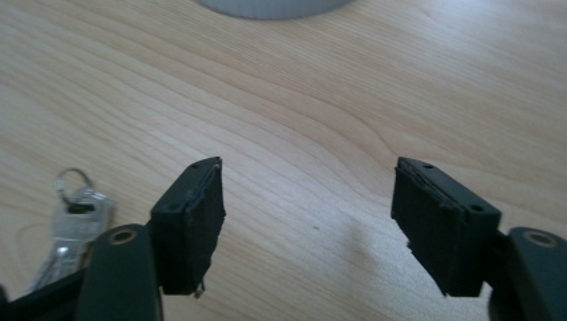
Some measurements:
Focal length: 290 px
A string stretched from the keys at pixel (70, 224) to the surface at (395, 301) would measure 0.149 metres.
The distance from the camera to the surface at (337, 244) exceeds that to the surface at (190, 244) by 0.065 metres.
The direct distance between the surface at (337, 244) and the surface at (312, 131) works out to 0.060 metres.
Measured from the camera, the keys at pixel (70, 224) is 0.131 metres away.
